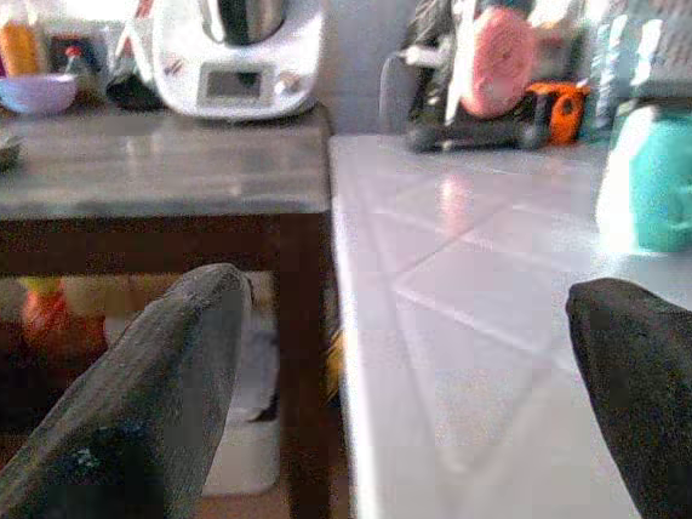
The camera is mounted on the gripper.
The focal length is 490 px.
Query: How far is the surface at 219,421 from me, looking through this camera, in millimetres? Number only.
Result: 85
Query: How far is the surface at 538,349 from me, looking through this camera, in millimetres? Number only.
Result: 239
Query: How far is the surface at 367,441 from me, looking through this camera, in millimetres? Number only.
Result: 182
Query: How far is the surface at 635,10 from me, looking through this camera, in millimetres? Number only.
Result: 638
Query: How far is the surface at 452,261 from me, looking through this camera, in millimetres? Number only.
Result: 338
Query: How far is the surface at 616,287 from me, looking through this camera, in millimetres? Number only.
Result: 93
